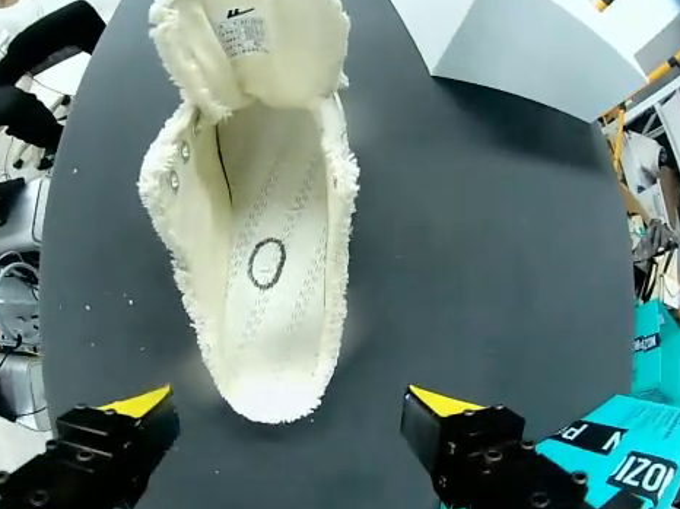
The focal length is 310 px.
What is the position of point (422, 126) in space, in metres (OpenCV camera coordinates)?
(0.072, -0.109, 0.239)

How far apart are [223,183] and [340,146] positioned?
0.352ft

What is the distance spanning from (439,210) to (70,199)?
0.301 meters

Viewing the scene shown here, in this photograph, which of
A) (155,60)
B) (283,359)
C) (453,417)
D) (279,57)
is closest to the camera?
(453,417)

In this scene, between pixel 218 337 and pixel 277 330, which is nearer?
pixel 218 337

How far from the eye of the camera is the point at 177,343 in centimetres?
17.8

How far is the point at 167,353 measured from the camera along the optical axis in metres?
0.176

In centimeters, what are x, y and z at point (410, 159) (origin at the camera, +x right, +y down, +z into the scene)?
(5.7, -7.5, 23.0)

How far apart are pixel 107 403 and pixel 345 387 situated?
180 mm

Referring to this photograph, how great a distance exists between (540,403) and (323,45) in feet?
1.021

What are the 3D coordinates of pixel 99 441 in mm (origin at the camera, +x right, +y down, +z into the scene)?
(-60, 47, 50)

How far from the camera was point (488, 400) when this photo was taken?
20.6 centimetres

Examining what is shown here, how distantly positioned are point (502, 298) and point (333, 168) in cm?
18.8

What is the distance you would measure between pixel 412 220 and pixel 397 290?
2.06 inches

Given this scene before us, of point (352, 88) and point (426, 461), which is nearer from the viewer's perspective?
point (426, 461)

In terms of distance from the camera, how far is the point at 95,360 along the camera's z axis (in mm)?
163

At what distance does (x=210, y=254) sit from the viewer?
149 mm

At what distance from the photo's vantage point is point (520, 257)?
0.763 ft

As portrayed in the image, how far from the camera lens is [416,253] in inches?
8.53

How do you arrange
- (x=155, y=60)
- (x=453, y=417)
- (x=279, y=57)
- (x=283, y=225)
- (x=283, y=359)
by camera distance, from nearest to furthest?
(x=453, y=417) < (x=279, y=57) < (x=283, y=359) < (x=283, y=225) < (x=155, y=60)

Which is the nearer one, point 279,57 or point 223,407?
point 279,57

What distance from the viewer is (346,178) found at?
10.6 centimetres

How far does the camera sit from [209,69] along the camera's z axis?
0.112 meters
